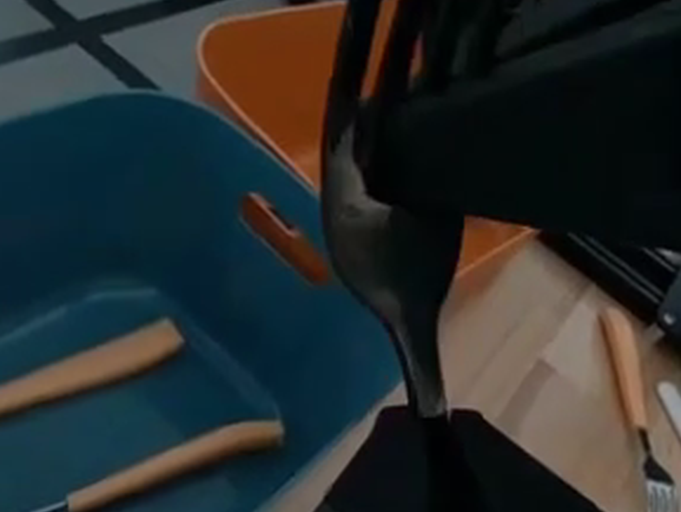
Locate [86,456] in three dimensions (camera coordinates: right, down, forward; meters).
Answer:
(-0.118, 0.093, 0.353)

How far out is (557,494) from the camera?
75mm

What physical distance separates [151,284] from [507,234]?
28.9 cm

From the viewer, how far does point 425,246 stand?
0.346ft

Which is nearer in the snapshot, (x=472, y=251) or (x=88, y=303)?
(x=88, y=303)

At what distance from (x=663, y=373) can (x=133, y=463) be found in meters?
0.391

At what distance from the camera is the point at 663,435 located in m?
0.508

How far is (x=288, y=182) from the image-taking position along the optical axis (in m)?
0.361

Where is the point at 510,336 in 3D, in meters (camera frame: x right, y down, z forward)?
(0.118, 0.056, 0.521)

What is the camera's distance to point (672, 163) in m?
0.112

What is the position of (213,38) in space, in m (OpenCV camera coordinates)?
(-0.068, -0.115, 0.424)

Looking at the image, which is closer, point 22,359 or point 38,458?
point 38,458

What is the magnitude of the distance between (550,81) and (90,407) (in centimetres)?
32.1

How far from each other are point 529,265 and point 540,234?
38 millimetres

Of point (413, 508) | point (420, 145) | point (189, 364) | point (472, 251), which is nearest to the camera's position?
point (413, 508)

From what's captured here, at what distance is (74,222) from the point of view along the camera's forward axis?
379 millimetres

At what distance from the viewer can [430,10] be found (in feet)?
0.357

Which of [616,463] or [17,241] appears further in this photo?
[616,463]

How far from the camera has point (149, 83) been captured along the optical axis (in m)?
1.967

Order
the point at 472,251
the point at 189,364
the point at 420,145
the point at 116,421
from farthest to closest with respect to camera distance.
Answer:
the point at 472,251 → the point at 189,364 → the point at 116,421 → the point at 420,145

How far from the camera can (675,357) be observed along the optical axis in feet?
1.870

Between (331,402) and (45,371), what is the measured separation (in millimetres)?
137

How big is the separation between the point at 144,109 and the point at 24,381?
0.138 m
